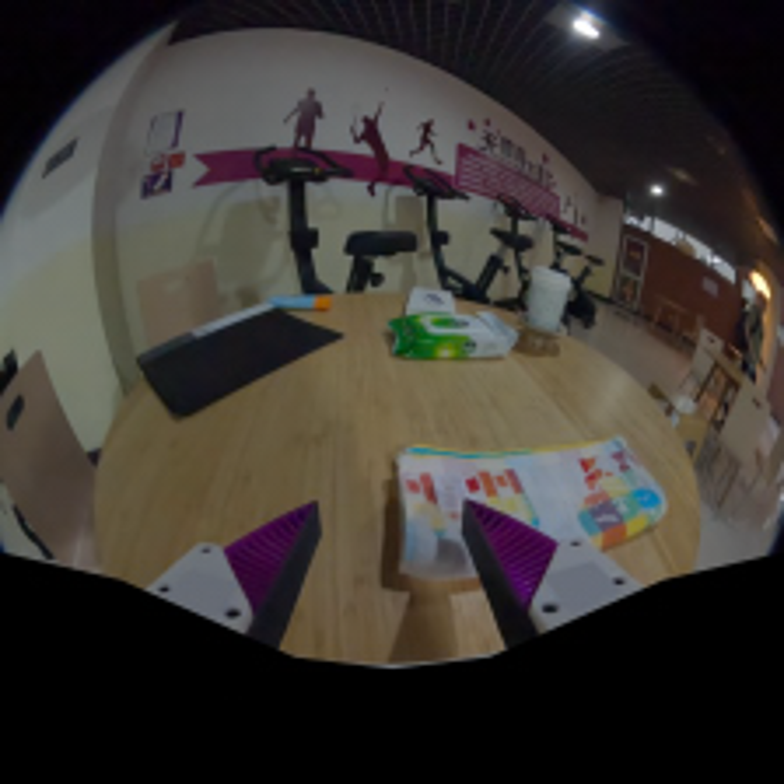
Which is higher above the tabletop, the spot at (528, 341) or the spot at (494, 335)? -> It's the spot at (494, 335).
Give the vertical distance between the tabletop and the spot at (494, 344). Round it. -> It's 3 centimeters up.
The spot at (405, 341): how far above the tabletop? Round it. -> Its height is 2 centimeters.
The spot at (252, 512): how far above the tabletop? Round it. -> Its height is 0 centimeters.
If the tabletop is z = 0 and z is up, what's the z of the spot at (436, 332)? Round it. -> It's 4 centimeters up.
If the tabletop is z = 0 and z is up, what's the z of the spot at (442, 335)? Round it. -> It's 4 centimeters up.
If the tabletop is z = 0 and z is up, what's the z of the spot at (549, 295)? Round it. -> Its height is 11 centimeters.
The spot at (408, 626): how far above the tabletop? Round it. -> It's 0 centimeters up.
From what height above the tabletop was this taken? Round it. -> It's 21 centimeters up.
